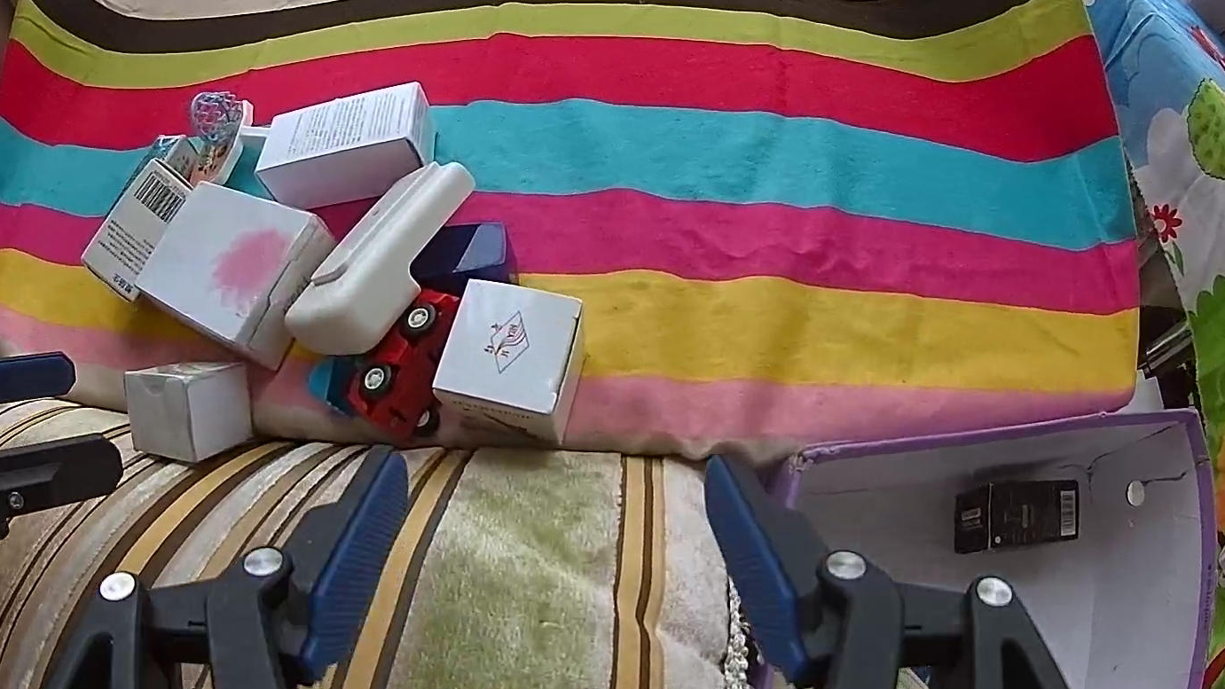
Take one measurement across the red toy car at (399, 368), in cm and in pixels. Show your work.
Actual span ~ 4.5 cm
Opposite edges: (389, 431), (409, 307)
Apparent span = sqrt((409 - 389)**2 + (431 - 307)**2) = 126 px
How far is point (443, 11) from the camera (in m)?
0.340
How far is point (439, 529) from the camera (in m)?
0.143
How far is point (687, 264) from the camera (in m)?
0.224
